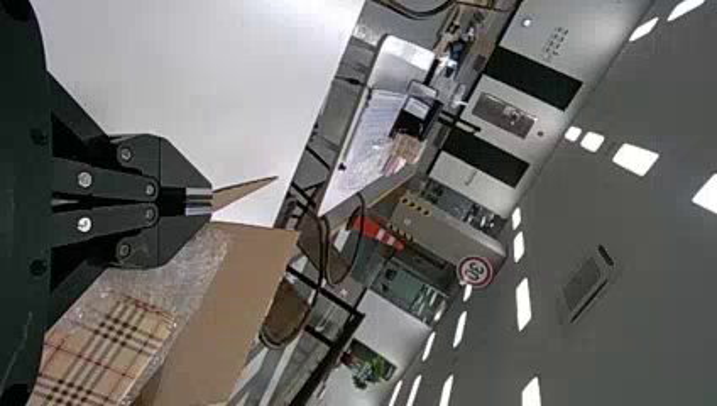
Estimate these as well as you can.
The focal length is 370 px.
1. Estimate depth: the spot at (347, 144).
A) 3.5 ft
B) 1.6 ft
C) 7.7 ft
A
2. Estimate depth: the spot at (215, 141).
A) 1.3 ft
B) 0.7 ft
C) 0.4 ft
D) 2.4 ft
A
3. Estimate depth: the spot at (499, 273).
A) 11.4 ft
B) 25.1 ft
B
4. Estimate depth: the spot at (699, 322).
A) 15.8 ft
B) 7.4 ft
B
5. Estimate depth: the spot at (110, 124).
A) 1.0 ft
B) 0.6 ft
A
